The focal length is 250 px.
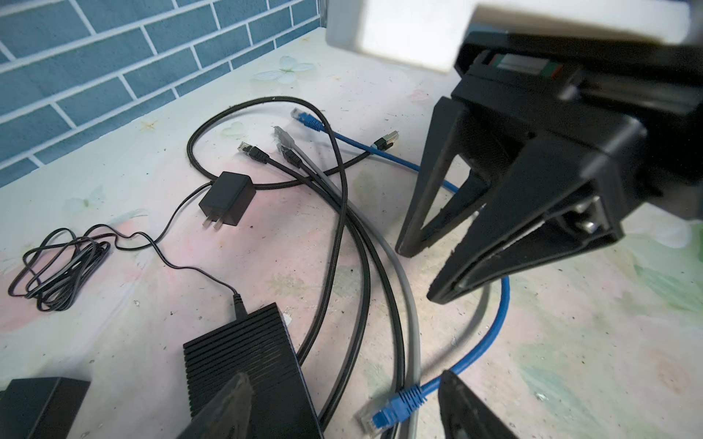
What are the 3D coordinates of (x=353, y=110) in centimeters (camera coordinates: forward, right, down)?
(38.9, 1.8, -19.1)

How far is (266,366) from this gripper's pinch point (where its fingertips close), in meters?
0.09

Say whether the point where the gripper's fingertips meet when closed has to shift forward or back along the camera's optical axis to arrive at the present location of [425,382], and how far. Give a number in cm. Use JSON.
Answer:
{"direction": "forward", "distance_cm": 8.8}

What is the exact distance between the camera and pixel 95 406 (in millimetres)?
179

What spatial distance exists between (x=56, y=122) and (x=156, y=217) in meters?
0.24

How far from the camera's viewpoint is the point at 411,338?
19.8cm

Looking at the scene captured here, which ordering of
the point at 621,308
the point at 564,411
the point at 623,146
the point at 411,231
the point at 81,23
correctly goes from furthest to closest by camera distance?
the point at 81,23, the point at 621,308, the point at 564,411, the point at 411,231, the point at 623,146

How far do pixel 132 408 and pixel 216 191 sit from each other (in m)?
0.18

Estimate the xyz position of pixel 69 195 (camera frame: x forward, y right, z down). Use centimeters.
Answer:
(30.0, -33.2, -5.2)

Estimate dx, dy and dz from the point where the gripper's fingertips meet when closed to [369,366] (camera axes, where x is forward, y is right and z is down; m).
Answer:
(0.095, 0.022, 0.040)

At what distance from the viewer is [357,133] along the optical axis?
0.36m

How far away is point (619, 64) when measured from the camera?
0.07 meters

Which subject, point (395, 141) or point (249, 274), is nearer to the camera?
point (249, 274)

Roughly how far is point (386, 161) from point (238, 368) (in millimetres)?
267

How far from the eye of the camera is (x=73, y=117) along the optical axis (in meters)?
0.36

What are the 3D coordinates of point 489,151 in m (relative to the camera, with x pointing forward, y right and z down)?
(0.127, 0.077, -0.043)

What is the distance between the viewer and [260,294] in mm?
223

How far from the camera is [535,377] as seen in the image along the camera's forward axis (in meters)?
0.18

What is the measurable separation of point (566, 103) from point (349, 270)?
0.18m

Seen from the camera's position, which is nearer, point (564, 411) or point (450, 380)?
point (450, 380)

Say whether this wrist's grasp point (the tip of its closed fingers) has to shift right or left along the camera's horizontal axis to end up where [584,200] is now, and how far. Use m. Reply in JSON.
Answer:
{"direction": "right", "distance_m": 0.081}

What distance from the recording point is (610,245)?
104mm

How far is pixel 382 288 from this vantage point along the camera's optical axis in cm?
22.4

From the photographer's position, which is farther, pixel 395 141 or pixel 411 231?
pixel 395 141

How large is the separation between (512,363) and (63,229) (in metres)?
0.45

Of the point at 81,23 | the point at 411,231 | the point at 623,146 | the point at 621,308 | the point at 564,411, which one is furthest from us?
the point at 81,23

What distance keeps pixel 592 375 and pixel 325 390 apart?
0.20m
